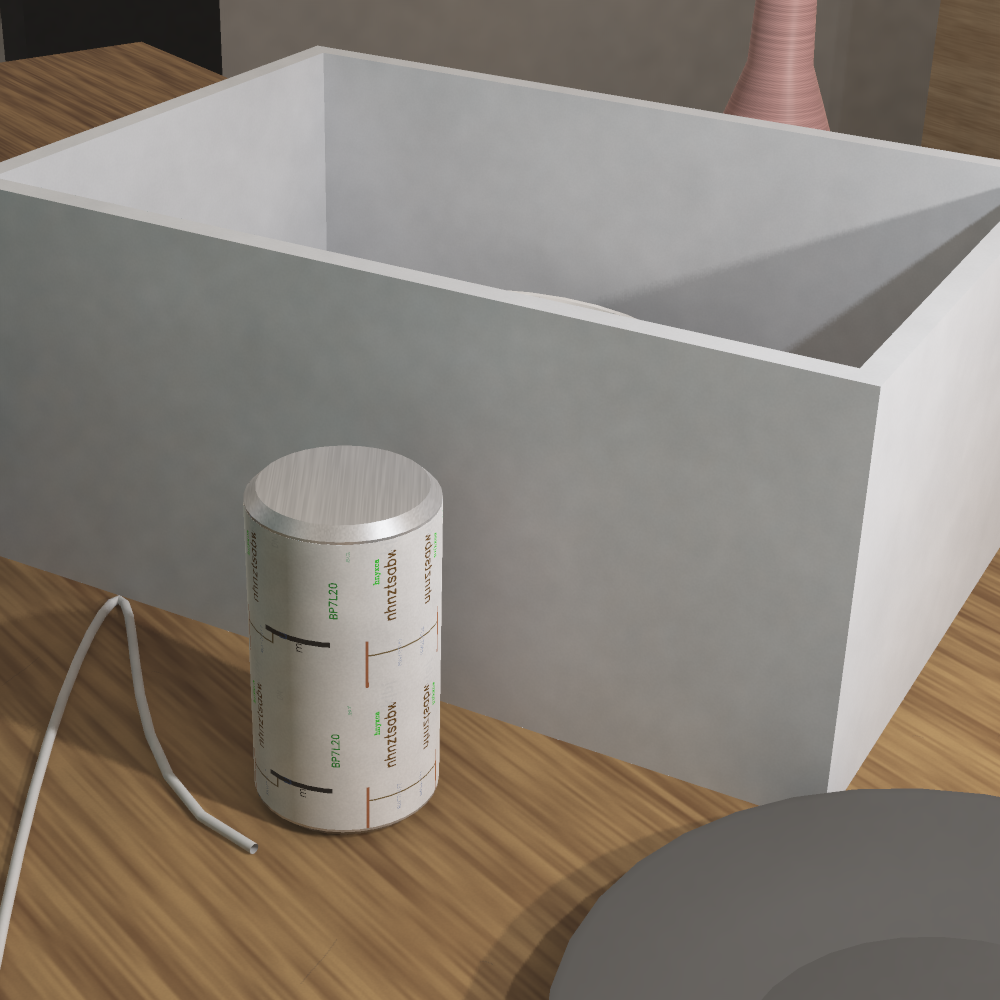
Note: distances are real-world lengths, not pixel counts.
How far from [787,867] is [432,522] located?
163mm

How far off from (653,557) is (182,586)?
0.220 meters

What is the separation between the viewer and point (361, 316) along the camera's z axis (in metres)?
0.666

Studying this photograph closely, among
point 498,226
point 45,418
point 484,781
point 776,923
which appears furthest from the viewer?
point 498,226

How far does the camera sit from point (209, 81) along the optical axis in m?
1.512

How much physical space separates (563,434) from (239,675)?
17.9 centimetres

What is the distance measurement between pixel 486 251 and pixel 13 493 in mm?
271

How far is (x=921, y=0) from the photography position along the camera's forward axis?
4.081 metres

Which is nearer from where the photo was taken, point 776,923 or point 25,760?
point 776,923

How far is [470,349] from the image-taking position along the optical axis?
25.55 inches

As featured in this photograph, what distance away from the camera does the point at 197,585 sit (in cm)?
76.1

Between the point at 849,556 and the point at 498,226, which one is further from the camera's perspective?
the point at 498,226

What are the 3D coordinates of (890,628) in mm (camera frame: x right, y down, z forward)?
(142, 47, 679)

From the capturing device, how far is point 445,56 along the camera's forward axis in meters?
3.706

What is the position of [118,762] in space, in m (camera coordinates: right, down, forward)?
(-0.139, 0.096, 0.681)

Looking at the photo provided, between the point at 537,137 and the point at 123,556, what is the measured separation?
0.940ft

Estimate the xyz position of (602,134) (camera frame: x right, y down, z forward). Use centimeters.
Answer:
(4.8, -17.1, 87.2)

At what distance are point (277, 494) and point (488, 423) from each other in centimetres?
8.9

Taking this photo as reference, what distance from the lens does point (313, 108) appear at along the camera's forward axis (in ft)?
3.058

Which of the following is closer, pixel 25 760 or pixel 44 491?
pixel 25 760

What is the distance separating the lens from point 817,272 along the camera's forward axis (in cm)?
84.7

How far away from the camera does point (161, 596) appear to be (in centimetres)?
77.4

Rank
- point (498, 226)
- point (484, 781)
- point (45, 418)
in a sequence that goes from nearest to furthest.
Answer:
point (484, 781), point (45, 418), point (498, 226)
